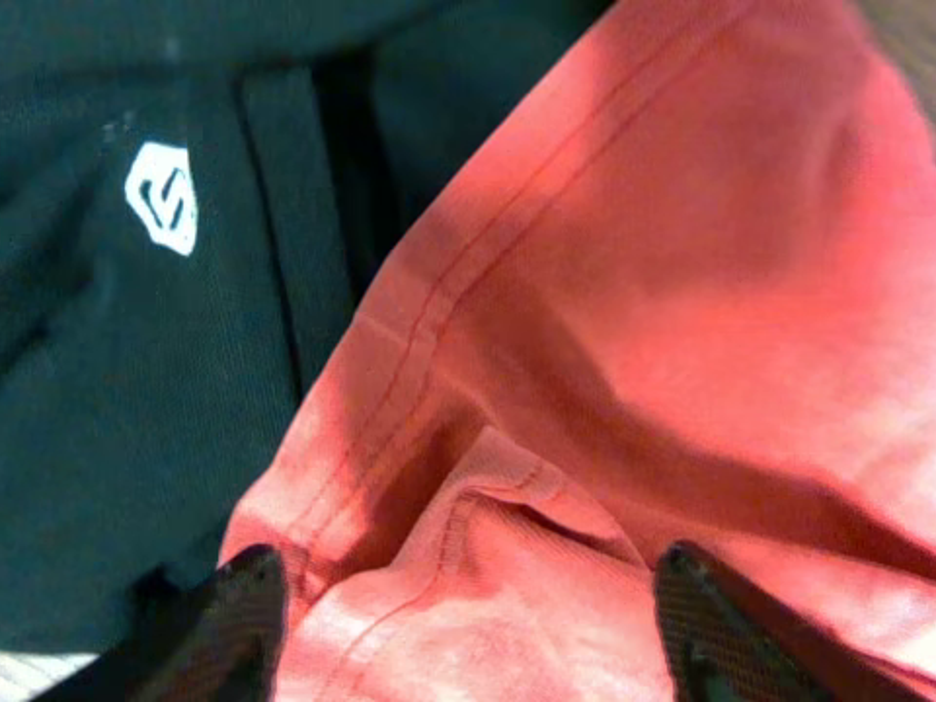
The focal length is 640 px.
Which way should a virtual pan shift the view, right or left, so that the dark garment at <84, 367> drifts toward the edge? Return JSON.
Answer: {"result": "right"}
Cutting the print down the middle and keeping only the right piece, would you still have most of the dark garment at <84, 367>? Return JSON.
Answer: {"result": "no"}
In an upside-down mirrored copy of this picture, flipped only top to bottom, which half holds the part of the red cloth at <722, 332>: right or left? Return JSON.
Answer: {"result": "right"}
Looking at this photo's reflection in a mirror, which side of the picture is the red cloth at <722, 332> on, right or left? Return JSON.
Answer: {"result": "left"}
